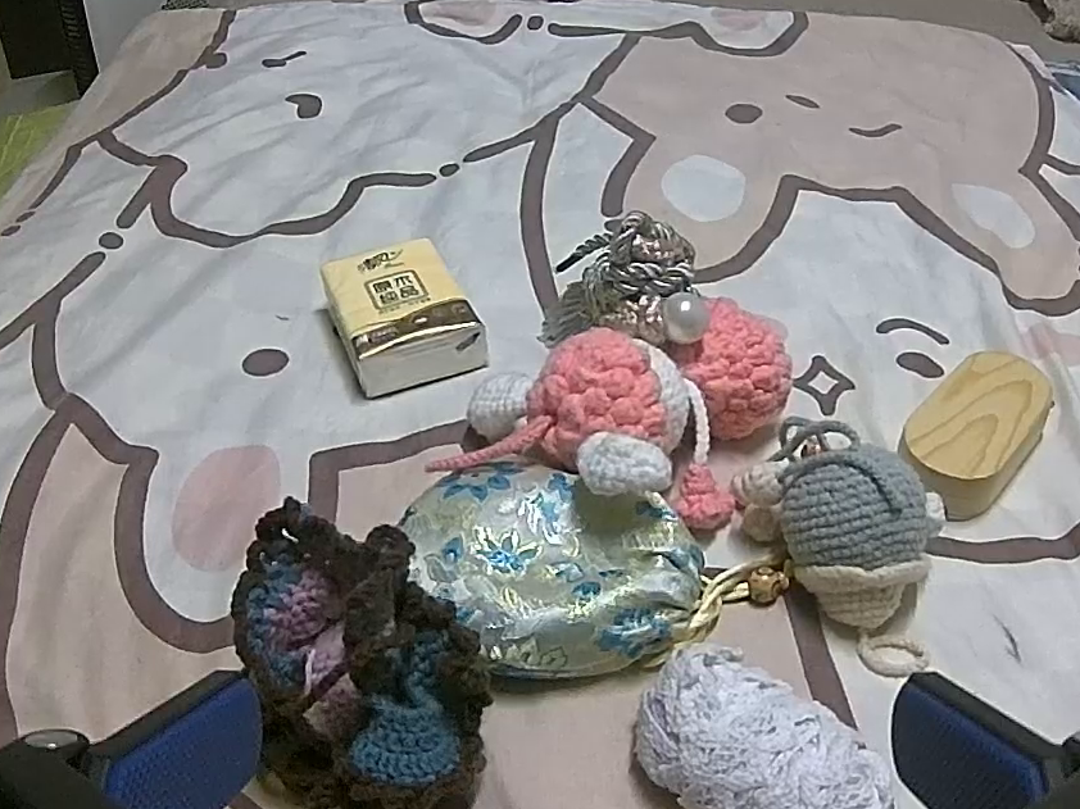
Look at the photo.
(1) To tow the pink crochet toy @ x=611, y=404 over to the grey crochet toy @ x=852, y=514, which way should the robot drag it, left or right?
Solution: Right.
(2) Counting the grey crochet toy @ x=852, y=514 and the pink crochet toy @ x=611, y=404, how many lie further left in the image than the pink crochet toy @ x=611, y=404: none or one?
Solution: None.
